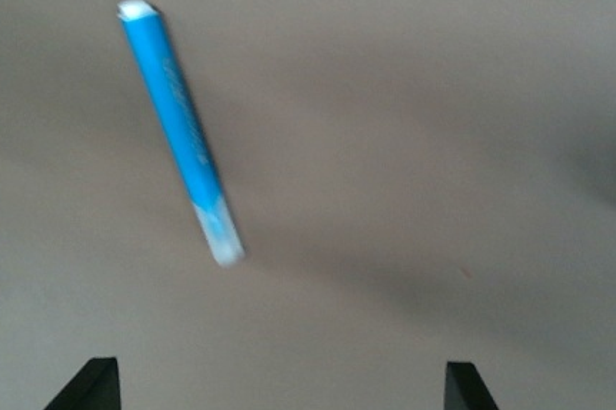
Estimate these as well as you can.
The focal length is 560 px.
### For alignment with the blue marker at pixel <142, 22>, what lateral step should the arm take (inches)? Number only. Count left as positive.
2.7

### From the end effector's own viewpoint, up or down to point at the blue marker at pixel <142, 22>?
up

